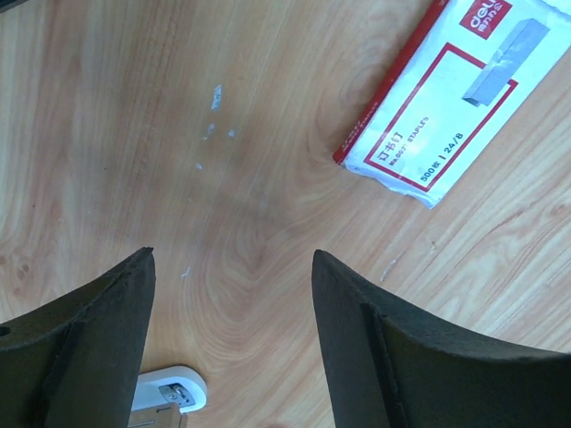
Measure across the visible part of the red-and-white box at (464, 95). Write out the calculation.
Real size ≈ 4.0 cm
Opposite edges: (400, 54), (505, 122)
Apparent size = √((505 − 400)² + (122 − 54)²) = 125 px
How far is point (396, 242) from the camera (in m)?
0.164
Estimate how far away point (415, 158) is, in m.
0.134
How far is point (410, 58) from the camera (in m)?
0.119
